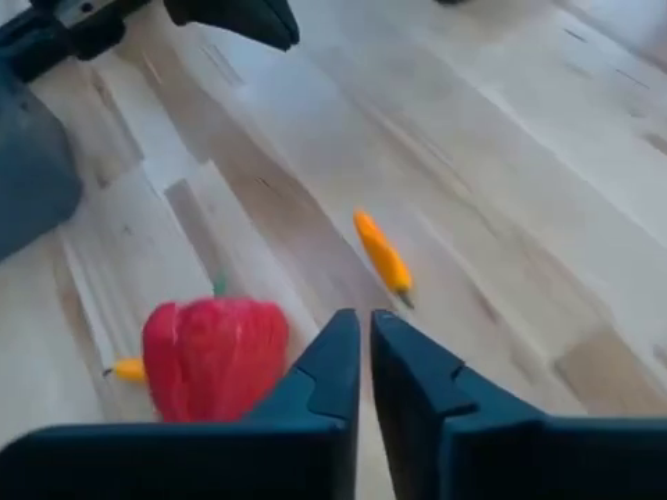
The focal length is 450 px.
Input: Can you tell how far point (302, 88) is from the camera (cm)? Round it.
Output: 35
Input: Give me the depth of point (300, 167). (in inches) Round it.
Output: 13
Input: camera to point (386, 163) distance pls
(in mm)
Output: 302
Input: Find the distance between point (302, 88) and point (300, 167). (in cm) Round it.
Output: 7
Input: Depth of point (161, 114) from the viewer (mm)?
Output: 374
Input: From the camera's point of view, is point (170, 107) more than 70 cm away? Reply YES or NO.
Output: NO.
